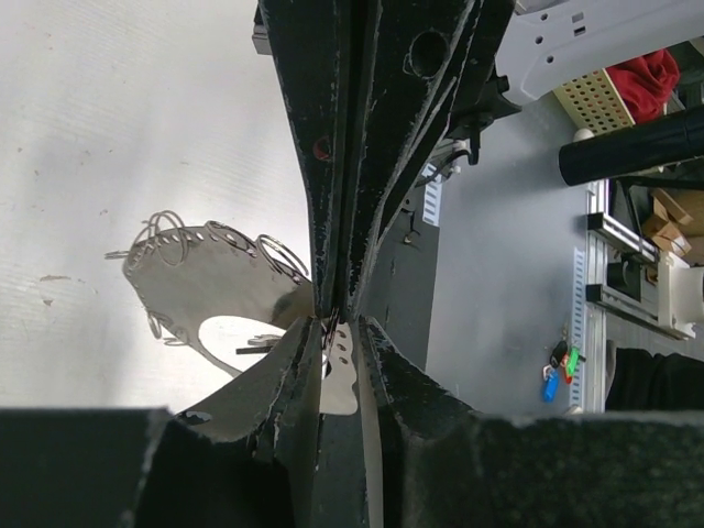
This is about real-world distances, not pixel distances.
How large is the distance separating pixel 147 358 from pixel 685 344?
1.10m

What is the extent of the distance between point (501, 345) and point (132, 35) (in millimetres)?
529

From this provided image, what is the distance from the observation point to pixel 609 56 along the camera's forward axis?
1.258 feet

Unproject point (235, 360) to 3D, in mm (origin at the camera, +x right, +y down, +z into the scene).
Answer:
(-95, 78, 387)

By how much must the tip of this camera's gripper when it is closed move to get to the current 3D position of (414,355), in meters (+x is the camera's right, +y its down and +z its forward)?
(0.071, 0.079, 0.366)

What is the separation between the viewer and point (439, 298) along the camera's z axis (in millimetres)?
552

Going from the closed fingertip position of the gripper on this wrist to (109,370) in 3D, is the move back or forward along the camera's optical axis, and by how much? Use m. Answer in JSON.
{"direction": "forward", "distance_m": 0.177}

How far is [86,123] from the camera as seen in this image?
33.2 cm

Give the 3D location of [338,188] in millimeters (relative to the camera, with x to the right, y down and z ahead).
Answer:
(-4, -19, 121)

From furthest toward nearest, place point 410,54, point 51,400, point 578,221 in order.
point 578,221 → point 51,400 → point 410,54

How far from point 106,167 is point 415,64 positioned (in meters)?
0.30

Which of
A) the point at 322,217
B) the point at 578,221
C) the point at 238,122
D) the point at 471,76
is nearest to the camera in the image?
the point at 322,217

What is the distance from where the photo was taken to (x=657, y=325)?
92.8 cm

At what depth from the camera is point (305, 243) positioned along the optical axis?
442 millimetres

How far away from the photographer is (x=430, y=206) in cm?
55.7

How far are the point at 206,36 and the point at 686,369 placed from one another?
3.426ft

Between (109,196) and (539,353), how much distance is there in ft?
1.92

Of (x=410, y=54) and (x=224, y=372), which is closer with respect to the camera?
(x=410, y=54)

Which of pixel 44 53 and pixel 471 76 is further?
pixel 44 53

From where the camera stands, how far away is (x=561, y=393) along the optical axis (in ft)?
2.32

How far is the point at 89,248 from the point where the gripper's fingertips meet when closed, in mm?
252

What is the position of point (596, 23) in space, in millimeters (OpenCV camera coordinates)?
(195, -192, 382)

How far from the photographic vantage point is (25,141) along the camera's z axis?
12.10 inches

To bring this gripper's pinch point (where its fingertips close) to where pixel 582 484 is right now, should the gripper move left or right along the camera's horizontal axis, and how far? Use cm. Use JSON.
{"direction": "right", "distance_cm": 1.9}

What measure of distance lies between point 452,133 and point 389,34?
37.8cm

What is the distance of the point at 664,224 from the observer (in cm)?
285.9

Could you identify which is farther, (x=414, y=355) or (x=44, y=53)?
(x=414, y=355)
